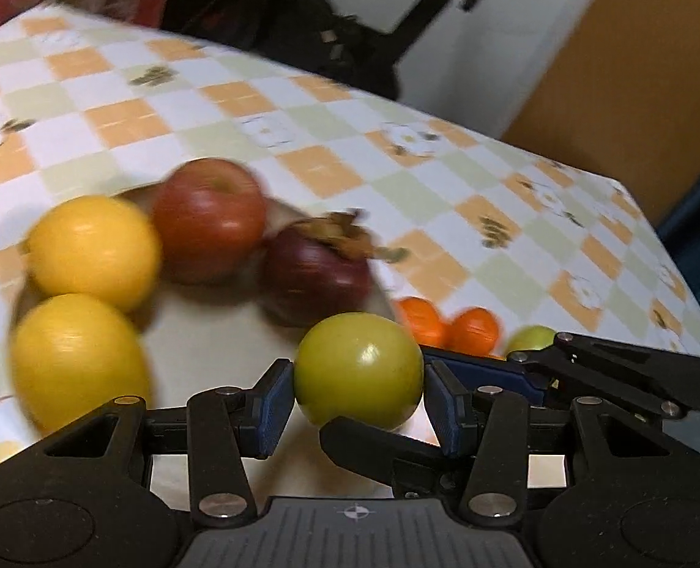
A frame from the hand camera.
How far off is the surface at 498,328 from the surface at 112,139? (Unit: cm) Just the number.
28.9
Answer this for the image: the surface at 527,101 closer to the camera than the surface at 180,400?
No
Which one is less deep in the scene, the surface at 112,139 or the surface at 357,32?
surface at 112,139
